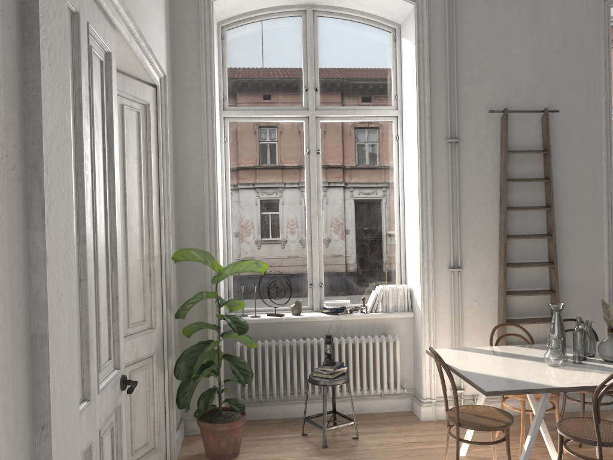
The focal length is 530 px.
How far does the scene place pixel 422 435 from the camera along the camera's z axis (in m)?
4.46

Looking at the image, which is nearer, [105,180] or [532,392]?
[105,180]

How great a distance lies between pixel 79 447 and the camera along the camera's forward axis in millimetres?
2009

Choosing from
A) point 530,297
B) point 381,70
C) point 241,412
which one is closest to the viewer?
point 241,412

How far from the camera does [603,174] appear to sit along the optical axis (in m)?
4.93

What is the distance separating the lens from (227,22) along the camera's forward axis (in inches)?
199

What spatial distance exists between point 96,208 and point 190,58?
8.48 feet

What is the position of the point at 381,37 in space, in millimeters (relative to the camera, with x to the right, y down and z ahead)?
(742, -1947, 5246)

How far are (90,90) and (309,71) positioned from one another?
314 centimetres

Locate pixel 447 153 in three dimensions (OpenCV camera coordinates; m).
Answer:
(1.27, -0.73, 4.80)

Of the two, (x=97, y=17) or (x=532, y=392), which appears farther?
(x=532, y=392)

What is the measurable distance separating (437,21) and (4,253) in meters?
4.36

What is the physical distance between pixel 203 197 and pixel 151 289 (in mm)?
1104

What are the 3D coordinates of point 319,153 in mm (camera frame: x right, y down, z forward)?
(126, -789, 5177)

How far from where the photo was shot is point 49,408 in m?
1.61

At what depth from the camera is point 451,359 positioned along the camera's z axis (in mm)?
3873

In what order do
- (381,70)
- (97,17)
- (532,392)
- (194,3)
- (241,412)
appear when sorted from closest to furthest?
1. (97,17)
2. (532,392)
3. (241,412)
4. (194,3)
5. (381,70)

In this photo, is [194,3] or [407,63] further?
[407,63]

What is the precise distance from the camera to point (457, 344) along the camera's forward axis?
15.8 ft

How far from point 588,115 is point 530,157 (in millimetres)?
688

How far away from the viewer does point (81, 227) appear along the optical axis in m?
2.18

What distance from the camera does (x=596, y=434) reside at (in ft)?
10.3

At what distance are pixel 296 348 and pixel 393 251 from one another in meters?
1.38
